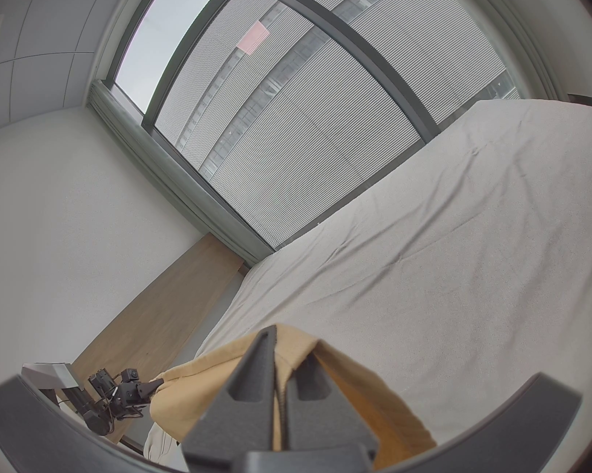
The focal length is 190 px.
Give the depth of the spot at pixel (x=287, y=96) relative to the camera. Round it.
About 99 centimeters.

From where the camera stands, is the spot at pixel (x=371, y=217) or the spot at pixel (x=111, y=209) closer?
The spot at pixel (x=371, y=217) is closer.

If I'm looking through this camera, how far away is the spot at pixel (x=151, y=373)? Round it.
66 centimeters from the camera.

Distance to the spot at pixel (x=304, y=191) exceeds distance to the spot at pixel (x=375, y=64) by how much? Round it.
The spot at pixel (x=304, y=191) is 54 centimeters farther back.

